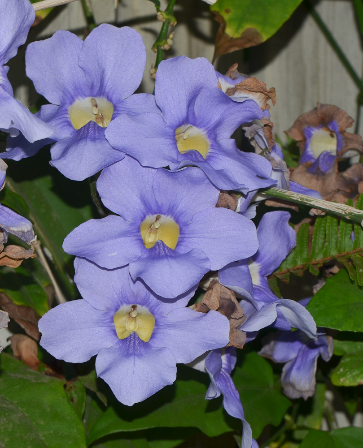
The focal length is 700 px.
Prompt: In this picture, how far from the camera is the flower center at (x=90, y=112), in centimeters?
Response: 27.7

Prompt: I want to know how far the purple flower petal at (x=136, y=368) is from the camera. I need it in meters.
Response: 0.256

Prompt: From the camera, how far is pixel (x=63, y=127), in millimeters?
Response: 264

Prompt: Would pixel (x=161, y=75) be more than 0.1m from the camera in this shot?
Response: yes

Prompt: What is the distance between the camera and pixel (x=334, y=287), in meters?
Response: 0.288

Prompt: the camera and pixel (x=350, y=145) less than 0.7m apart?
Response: yes

